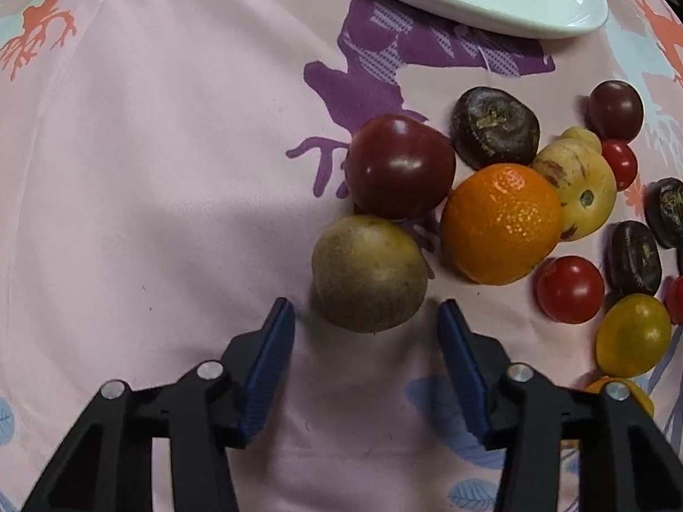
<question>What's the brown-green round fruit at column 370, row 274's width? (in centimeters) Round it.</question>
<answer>About 4 cm across.</answer>
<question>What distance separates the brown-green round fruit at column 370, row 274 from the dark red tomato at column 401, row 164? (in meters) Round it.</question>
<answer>About 0.04 m apart.</answer>
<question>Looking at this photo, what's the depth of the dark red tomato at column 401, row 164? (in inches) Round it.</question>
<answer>About 4 in.</answer>
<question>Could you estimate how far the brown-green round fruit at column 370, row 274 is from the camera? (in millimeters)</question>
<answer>Depth: 106 mm.</answer>
